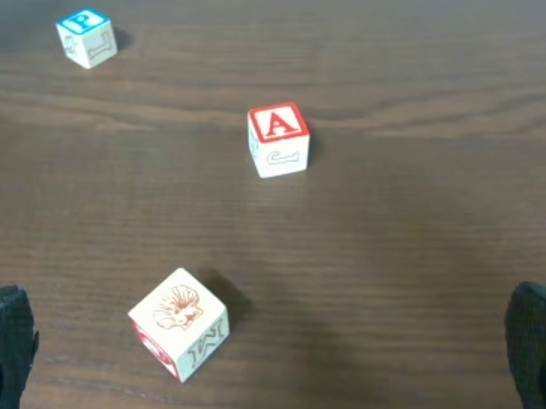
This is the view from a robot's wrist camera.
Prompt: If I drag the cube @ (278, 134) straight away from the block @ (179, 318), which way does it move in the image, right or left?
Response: right

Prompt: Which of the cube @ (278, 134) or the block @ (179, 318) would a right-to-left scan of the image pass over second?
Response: the block

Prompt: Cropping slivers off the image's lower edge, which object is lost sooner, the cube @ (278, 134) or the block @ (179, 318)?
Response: the block

